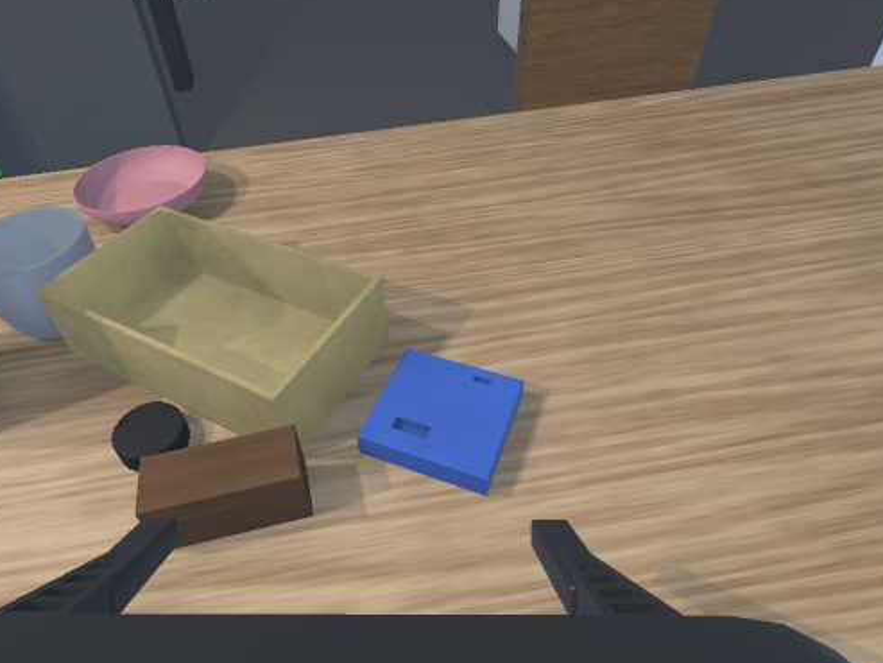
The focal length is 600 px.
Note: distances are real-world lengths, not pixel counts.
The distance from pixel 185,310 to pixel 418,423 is 20.6 cm.
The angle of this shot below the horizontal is 44°.
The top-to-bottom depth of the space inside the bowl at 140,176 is 2.6 cm.
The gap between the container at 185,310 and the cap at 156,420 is 0.7 cm.
